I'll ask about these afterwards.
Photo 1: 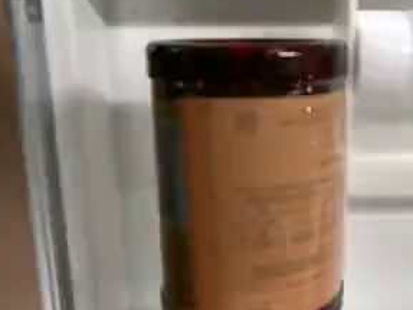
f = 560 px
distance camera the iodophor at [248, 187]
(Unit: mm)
around 108mm

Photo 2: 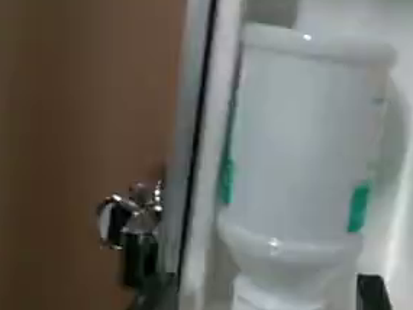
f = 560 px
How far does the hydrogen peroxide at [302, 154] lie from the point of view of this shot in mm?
around 149mm

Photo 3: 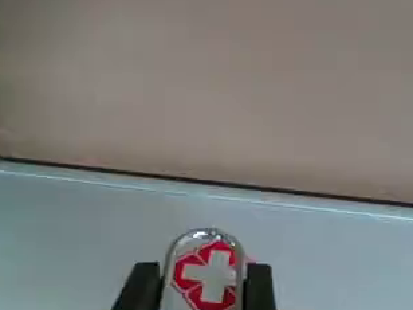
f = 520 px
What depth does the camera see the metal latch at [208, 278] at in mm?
around 167mm

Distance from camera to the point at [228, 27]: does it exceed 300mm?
no

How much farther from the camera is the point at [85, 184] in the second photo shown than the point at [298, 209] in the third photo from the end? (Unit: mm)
178mm

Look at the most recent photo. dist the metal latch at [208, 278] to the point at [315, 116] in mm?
around 76mm

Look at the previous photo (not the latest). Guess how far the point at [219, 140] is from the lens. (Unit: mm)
around 159mm

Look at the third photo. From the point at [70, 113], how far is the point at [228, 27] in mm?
around 78mm

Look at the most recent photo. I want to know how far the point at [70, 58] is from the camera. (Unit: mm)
around 204mm

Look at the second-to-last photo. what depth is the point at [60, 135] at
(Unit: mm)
around 284mm

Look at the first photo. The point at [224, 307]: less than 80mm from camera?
no

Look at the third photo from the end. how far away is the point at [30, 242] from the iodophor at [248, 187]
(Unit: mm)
around 226mm

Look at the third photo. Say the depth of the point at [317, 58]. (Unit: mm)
around 187mm

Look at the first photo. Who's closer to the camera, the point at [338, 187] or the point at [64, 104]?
the point at [338, 187]

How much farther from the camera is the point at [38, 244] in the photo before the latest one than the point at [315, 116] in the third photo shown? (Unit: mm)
98mm

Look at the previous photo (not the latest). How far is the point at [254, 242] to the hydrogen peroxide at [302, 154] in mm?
around 29mm

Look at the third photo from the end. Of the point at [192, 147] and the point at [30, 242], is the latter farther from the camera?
yes

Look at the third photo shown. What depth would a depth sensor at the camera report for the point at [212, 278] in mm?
around 167mm

